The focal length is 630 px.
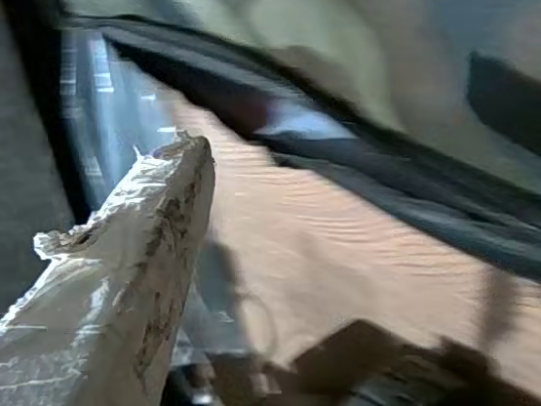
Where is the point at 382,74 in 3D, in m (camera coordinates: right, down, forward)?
(0.037, -0.042, 0.198)

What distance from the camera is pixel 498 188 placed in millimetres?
184

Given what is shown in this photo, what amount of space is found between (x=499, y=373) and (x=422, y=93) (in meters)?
0.32

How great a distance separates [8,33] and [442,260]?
48.9 centimetres

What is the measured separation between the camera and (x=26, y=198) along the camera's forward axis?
0.72 m

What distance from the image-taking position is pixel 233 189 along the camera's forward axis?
2.136 ft

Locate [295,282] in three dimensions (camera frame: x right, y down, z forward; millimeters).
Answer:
(28, 78, 621)

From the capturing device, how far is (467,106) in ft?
0.59

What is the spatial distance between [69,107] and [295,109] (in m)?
0.54

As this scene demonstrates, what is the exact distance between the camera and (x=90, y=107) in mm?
703

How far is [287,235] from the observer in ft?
1.98

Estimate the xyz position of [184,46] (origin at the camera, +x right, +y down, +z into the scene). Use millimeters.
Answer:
(-34, -66, 273)

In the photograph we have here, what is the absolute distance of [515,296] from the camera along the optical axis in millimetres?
401

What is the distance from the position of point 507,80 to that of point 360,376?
1.558 feet

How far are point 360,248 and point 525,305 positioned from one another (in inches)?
6.22

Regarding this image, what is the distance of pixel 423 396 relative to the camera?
0.42 m

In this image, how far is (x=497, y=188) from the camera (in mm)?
184
